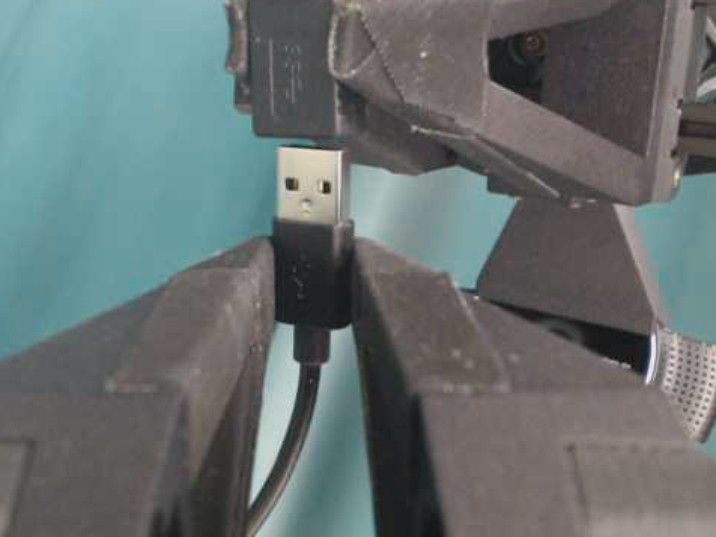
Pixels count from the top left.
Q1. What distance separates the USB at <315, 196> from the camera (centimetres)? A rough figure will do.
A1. 15 centimetres or so.

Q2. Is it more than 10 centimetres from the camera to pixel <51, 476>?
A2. nope

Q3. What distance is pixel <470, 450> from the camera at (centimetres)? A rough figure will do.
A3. The camera is 7 centimetres from pixel <470, 450>.

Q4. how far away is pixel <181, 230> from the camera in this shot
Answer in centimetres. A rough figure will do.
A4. It's roughly 40 centimetres from the lens.

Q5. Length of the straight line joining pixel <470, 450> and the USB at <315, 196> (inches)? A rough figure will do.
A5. It comes to 3 inches.

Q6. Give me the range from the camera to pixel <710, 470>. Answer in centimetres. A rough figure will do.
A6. It's 7 centimetres away.

